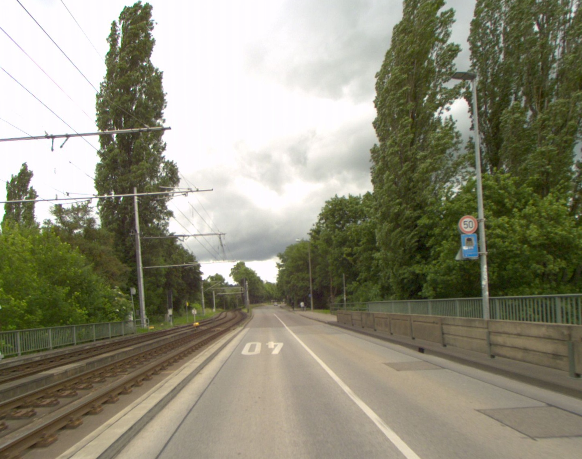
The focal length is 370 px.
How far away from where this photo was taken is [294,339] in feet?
55.7

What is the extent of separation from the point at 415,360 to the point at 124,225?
33.6 metres

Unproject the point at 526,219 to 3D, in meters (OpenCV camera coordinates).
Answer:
(14.38, -0.37, 24.41)

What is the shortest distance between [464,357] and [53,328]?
17311 millimetres

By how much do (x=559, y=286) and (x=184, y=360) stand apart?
2623cm

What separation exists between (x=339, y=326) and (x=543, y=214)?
13.0 m

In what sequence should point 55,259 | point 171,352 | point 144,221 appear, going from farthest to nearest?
point 144,221 > point 55,259 > point 171,352

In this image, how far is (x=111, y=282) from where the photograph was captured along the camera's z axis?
2790 centimetres

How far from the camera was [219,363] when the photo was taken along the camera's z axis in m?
10.2

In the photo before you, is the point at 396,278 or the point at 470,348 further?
the point at 396,278

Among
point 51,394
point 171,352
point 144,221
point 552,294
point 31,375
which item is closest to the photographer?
point 51,394

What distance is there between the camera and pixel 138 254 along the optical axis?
33919mm

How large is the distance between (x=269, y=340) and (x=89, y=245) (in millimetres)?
16816

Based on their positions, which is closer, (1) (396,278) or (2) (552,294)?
(2) (552,294)

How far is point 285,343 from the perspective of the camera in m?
15.3

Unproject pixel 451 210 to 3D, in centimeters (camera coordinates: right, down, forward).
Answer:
(1006, -99, 2489)

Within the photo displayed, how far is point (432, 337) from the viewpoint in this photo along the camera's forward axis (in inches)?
408

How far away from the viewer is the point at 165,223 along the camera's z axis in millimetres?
35892

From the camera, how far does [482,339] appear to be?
8.01 meters

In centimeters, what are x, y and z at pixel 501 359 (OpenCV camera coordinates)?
(423, 264, 739)

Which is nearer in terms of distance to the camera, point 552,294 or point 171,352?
point 171,352

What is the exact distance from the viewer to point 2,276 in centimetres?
1552

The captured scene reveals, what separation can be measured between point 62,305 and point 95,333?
2852 millimetres
